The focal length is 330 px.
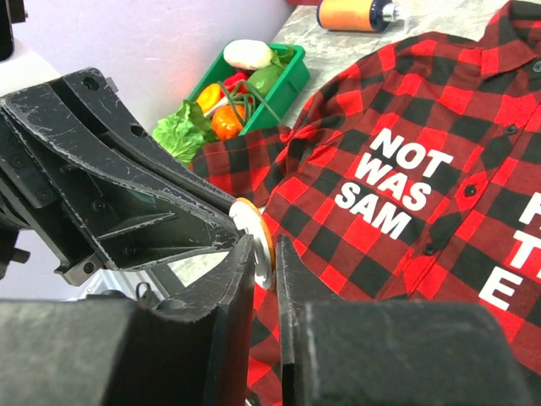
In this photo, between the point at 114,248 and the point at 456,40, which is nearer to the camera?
the point at 114,248

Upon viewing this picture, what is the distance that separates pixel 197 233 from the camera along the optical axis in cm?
16.5

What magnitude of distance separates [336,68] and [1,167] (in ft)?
1.819

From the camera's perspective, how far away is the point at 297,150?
0.534 meters

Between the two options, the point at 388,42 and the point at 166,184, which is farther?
the point at 388,42

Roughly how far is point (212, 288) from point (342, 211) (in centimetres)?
38.1

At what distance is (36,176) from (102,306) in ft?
0.509

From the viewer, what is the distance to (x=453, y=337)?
0.031m

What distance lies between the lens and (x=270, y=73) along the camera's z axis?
1.961 feet

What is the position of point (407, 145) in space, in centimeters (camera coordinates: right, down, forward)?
(17.6, -7.6, 44.9)

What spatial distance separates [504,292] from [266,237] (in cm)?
30.1

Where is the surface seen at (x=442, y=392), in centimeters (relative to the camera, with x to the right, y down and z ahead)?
(1.4, 1.6, 2.8)

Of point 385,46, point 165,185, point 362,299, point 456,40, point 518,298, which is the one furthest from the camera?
point 385,46

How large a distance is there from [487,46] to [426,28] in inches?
4.83

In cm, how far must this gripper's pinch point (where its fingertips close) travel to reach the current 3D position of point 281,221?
36.4

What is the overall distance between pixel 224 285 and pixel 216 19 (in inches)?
29.75

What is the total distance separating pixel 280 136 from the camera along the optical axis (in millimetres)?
563

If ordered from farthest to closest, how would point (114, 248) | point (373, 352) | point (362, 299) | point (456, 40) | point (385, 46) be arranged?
point (385, 46) > point (456, 40) > point (362, 299) > point (114, 248) > point (373, 352)

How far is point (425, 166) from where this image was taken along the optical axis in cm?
42.3

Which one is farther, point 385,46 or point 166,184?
point 385,46

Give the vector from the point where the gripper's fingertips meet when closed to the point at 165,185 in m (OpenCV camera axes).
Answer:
(-0.048, -0.026, 0.009)

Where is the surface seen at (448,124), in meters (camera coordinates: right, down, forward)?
(0.223, -0.099, 0.428)

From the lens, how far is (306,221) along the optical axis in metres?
0.486

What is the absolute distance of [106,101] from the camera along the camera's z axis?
17.1cm

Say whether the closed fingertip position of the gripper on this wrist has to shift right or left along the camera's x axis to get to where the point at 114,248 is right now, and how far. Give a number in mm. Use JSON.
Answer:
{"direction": "left", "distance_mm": 83}

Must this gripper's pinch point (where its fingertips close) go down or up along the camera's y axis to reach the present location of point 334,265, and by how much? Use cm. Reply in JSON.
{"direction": "down", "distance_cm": 6.4}

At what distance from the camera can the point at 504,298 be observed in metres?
0.321
